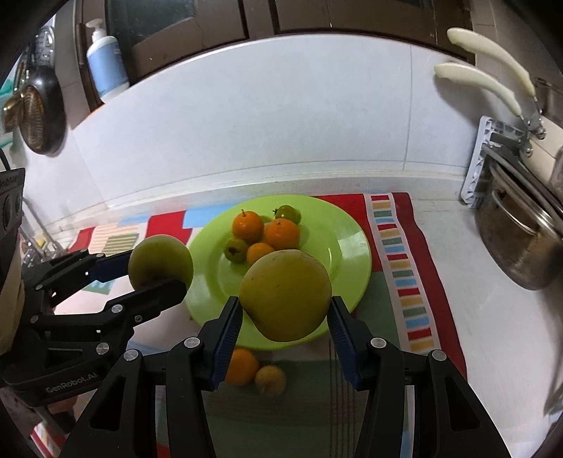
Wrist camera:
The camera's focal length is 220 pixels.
How wide is the large yellow fruit seen at x=286, y=290 where the fingers would close on it, in cm? Use a full sentence.

Measured across, the large yellow fruit seen at x=286, y=290 comes to 4.4 centimeters.

Depth to the large yellow fruit seen at x=286, y=290, please. (Unit: cm) Use a full sentence.

The large yellow fruit seen at x=286, y=290 appears at a camera distance of 9.7 centimeters.

the lime green plate vs the small yellow fruit seen at x=270, y=381, which is further away
Use a full sentence.

Of the lime green plate and the small yellow fruit seen at x=270, y=381, the one with the larger depth is the lime green plate.

